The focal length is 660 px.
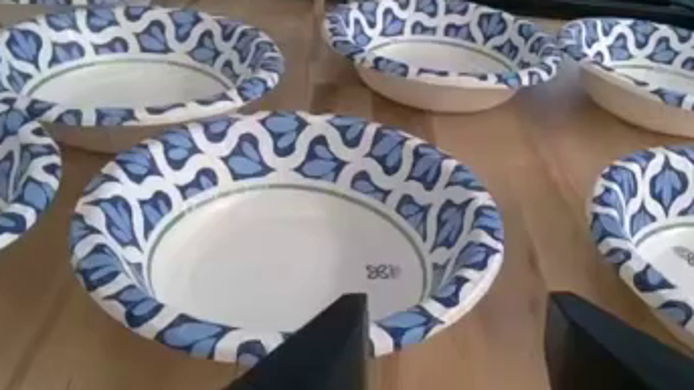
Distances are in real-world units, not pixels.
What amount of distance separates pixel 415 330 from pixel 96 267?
0.384ft

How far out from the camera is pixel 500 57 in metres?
0.54

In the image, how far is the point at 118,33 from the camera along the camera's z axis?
478mm

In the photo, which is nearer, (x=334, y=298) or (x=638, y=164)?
(x=334, y=298)

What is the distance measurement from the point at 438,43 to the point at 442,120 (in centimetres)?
12.4

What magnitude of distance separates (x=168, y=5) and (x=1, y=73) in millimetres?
244

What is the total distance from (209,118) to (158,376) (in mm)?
152

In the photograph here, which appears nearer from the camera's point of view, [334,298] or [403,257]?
[334,298]

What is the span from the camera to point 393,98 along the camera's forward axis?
0.46m

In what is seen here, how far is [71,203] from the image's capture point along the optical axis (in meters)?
0.35

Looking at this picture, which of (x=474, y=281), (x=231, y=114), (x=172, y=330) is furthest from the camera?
(x=231, y=114)

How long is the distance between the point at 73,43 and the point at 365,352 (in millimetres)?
432

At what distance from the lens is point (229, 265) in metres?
0.31

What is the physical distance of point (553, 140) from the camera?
1.479 ft

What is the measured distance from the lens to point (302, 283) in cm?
30.5

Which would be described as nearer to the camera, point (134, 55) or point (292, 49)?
point (134, 55)

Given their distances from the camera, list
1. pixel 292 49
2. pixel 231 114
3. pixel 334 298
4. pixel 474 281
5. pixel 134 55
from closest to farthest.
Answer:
pixel 474 281
pixel 334 298
pixel 231 114
pixel 134 55
pixel 292 49

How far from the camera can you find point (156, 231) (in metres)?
0.31

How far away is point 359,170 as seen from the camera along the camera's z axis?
35.2 centimetres

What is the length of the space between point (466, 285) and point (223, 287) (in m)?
0.11

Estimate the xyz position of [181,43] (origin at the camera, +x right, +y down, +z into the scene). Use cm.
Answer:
(-11.8, -10.8, 48.4)

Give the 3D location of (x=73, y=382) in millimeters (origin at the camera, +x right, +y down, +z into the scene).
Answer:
(-103, 72, 257)

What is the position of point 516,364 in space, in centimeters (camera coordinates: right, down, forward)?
(7.3, 7.3, 27.6)
